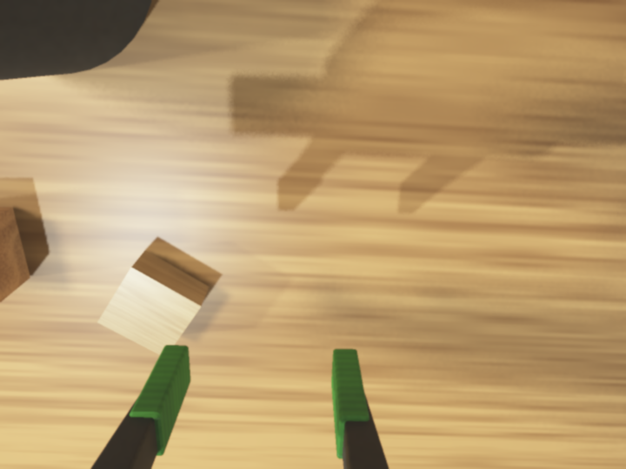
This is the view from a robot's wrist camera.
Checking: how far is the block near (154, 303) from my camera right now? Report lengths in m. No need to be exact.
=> ~0.18 meters
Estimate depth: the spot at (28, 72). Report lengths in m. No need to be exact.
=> ~0.12 meters
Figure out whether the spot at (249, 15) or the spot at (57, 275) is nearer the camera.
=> The spot at (249, 15)
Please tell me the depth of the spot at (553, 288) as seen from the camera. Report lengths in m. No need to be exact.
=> ~0.20 meters
